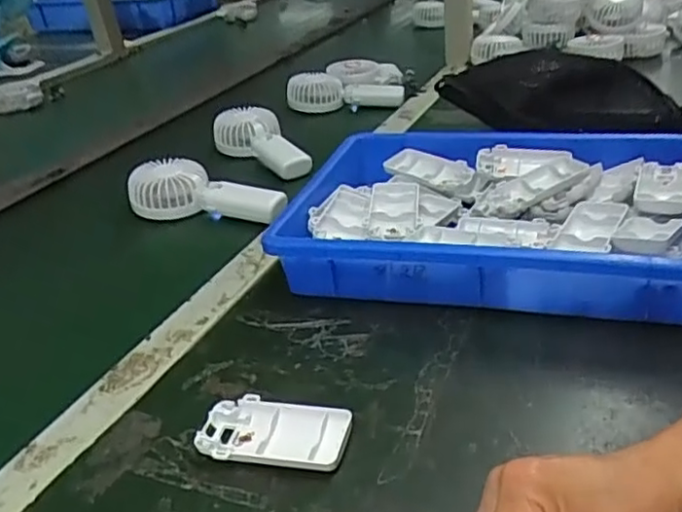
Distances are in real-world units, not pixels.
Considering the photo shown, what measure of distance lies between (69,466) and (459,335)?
282 millimetres

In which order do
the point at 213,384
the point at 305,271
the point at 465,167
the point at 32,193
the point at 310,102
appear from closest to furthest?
the point at 213,384
the point at 305,271
the point at 465,167
the point at 32,193
the point at 310,102

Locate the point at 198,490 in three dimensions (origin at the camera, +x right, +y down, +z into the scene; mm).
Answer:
(-85, 143, 409)

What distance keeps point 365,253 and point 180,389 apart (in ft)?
0.564

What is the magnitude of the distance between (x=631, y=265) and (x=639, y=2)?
32.62 inches

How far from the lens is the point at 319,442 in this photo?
41.3cm

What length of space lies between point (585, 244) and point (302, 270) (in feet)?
0.782

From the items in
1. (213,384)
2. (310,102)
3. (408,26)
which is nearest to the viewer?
(213,384)

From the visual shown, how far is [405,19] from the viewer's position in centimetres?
155.9

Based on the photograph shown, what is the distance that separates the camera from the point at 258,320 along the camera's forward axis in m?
0.559

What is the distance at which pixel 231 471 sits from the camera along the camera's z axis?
0.416 metres

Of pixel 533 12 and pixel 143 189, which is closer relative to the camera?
pixel 143 189

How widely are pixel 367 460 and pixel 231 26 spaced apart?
1715 millimetres

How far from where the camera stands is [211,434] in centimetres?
43.9

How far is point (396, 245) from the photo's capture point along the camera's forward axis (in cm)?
50.2

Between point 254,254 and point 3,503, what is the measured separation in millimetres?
298

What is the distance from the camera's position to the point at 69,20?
2095mm

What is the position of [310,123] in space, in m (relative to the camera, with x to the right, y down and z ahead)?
(-0.048, -0.222, 1.084)

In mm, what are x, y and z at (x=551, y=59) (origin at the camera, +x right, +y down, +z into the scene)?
(265, -247, 787)

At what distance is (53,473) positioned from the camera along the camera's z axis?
436mm

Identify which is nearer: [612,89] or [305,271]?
[305,271]

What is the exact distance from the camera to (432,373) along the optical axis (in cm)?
46.4

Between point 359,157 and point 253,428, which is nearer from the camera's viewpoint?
point 253,428
